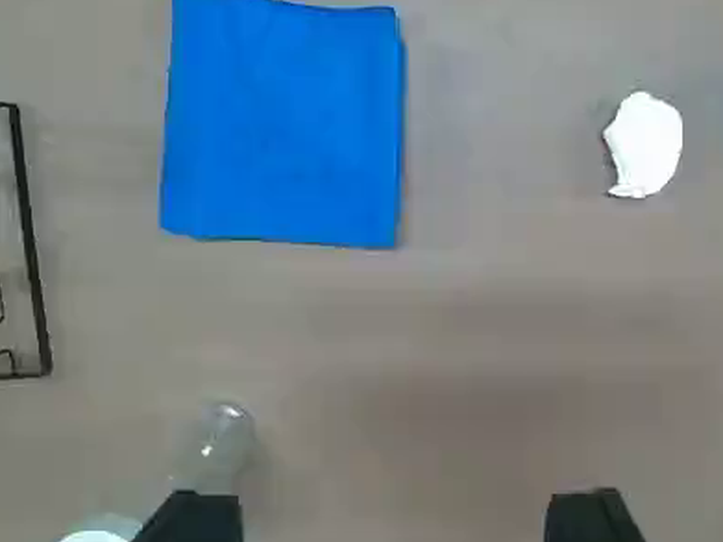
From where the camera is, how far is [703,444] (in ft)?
1.894

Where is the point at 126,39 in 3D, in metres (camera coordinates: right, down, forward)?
(-0.182, -0.181, 0.586)

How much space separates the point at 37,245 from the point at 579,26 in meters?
0.472

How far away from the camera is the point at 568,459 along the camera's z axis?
59.4cm

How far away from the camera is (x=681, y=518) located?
0.590 meters

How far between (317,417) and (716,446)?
1.121ft

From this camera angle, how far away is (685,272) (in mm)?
557

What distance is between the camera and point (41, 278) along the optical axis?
62.7 centimetres

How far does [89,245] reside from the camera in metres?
0.617

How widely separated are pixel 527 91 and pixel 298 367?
29.3cm

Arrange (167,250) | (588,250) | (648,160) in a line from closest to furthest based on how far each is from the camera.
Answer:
1. (648,160)
2. (588,250)
3. (167,250)

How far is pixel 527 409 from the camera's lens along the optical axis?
0.591 meters

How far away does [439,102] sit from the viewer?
56.2 cm

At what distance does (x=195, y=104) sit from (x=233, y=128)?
3.4 cm

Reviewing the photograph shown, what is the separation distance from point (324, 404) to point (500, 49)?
32.4cm

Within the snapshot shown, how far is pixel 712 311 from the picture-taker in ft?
1.832

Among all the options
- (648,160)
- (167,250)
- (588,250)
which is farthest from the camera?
(167,250)

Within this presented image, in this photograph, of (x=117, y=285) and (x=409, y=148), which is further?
(x=117, y=285)

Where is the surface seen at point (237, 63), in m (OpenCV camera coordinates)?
(-0.093, -0.158, 0.559)

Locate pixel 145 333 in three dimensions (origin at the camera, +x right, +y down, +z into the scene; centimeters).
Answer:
(-17.9, 5.3, 62.3)

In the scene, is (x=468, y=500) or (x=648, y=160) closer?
(x=648, y=160)

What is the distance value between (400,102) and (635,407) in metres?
0.317

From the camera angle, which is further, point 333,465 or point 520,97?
point 333,465
